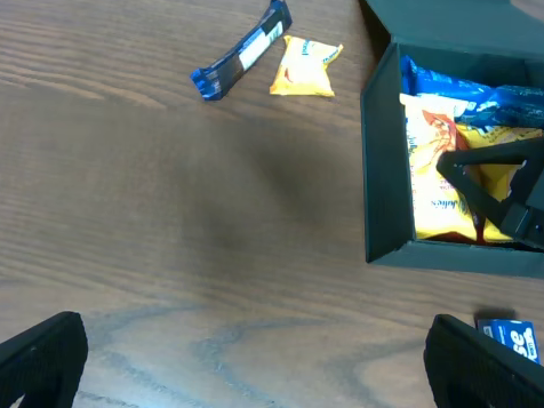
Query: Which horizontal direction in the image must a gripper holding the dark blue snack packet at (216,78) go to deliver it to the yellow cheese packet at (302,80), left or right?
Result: right
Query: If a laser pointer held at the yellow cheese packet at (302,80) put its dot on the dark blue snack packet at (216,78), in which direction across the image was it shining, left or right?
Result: left
